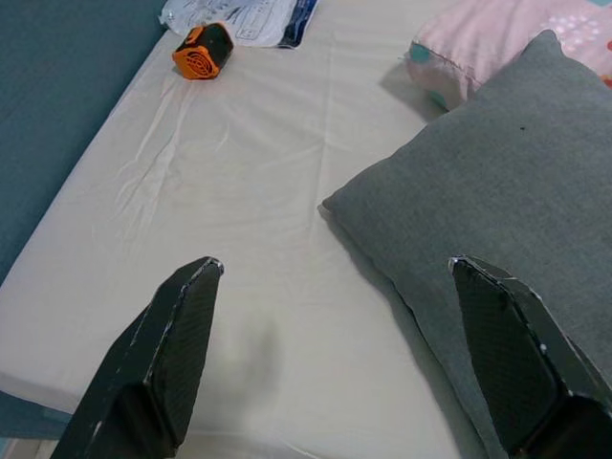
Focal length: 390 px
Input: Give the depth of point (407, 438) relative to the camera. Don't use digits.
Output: Thirty-two centimetres.
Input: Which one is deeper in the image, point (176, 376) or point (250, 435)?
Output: Point (250, 435).
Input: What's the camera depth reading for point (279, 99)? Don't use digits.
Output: Sixty-one centimetres.
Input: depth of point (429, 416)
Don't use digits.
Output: Thirty-three centimetres.
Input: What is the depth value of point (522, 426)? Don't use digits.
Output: Seven centimetres.
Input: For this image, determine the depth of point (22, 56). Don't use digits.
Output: Forty-nine centimetres.
